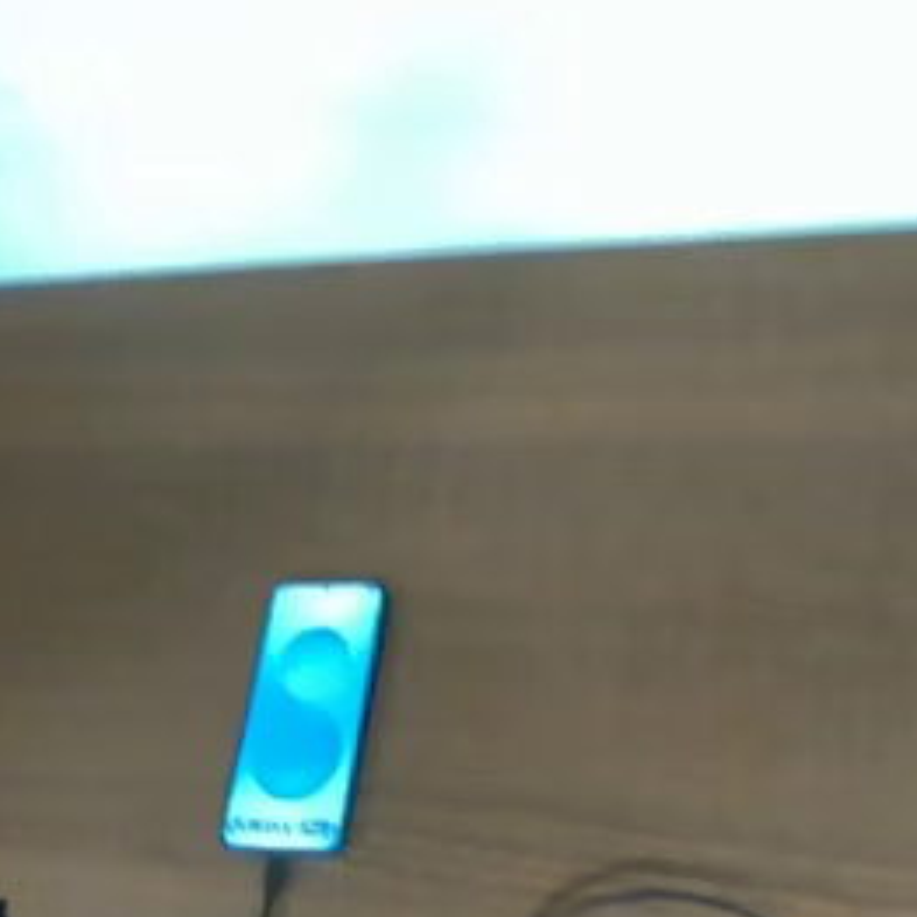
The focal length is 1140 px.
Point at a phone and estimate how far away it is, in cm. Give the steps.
Position in the image: (295, 768)
Opposite edges: (282, 853), (328, 581)
Size in pixels = √((328 - 282)² + (853 - 581)²) = 276 px
Real size ≈ 15.9 cm
Depth = focal length × real size / size in pixels = 1140 × 15.9 / 276 = 65.7 cm
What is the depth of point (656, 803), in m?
0.584
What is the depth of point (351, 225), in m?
0.779
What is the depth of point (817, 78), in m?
0.617
